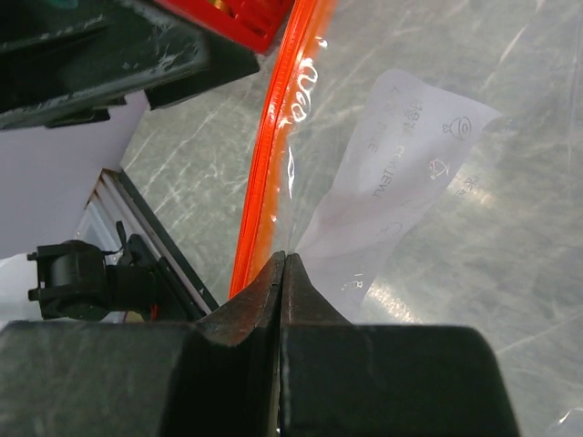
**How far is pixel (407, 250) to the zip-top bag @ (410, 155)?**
Approx. 8.5 cm.

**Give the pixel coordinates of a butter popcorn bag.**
Can't see any butter popcorn bag.

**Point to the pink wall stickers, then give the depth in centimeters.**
No pink wall stickers visible.

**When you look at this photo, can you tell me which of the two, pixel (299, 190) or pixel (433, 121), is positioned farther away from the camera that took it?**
Pixel (299, 190).

